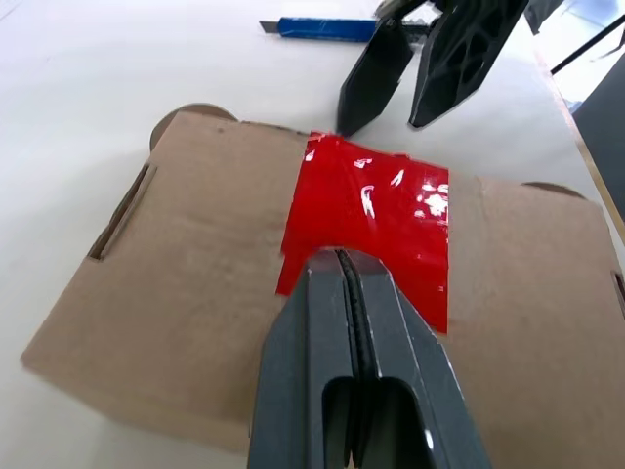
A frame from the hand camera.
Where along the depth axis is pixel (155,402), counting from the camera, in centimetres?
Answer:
Depth: 8.3 centimetres.
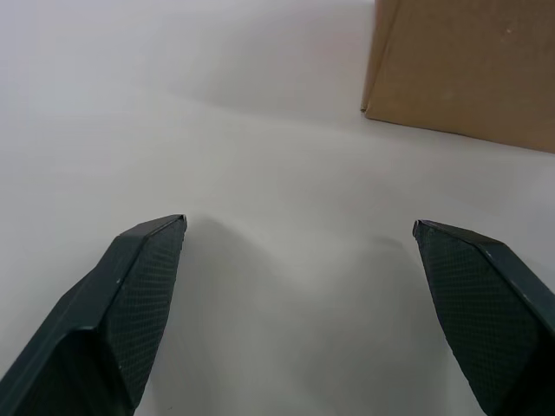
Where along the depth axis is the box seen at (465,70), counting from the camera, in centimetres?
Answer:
Depth: 10.4 centimetres.
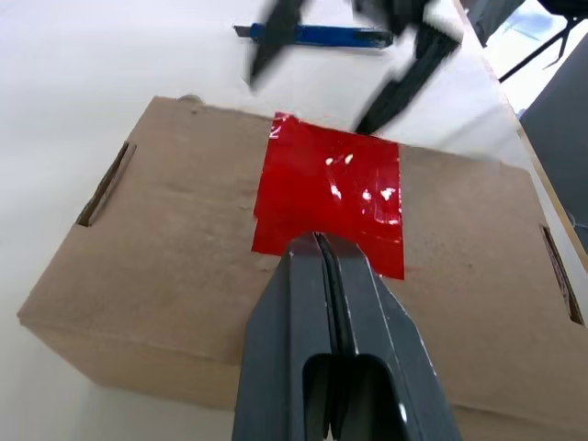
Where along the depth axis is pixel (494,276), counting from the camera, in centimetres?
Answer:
Depth: 11.0 centimetres.
